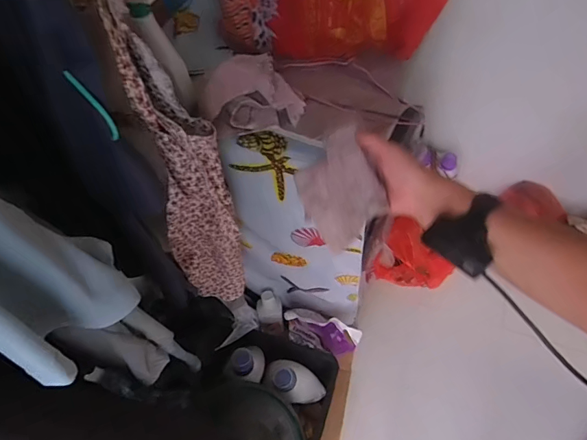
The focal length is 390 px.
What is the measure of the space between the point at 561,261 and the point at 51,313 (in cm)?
42.2

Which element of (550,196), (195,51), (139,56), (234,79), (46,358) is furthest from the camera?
(550,196)

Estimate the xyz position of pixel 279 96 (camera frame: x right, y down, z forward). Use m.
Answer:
(-0.025, -0.231, 0.746)

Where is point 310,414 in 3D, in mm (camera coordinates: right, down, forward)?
(50, 559, 1135)

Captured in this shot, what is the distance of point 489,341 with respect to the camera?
1.256 m

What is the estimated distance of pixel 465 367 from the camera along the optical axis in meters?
1.272

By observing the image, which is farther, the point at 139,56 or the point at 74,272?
the point at 139,56

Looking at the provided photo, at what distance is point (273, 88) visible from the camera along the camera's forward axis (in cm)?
73.8

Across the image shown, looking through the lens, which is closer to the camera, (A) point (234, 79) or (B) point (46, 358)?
(B) point (46, 358)

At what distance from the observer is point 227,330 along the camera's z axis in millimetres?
1120

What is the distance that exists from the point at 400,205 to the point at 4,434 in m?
0.409

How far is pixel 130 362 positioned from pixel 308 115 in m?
0.586

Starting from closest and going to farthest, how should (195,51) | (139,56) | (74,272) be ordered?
(74,272), (139,56), (195,51)

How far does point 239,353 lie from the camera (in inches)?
41.94

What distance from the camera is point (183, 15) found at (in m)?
0.904

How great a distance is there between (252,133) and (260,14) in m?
0.243

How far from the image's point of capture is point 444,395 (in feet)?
4.115

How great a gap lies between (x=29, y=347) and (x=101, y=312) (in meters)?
0.061

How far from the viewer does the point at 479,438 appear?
1.188m

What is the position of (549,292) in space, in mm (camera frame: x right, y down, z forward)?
(239, 68, 351)

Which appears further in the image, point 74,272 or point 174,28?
point 174,28

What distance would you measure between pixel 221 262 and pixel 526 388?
1033 mm

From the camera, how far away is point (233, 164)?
2.488ft
